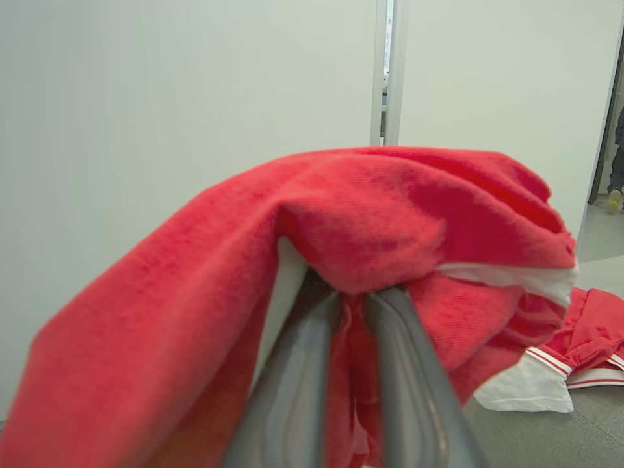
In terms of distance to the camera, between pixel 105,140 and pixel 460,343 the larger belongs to pixel 105,140.
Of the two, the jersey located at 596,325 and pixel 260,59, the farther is pixel 260,59.
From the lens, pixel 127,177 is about 650 millimetres away.
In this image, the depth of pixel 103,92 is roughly 594 millimetres.
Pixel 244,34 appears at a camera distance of 637 millimetres.
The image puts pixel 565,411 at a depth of 377 millimetres.
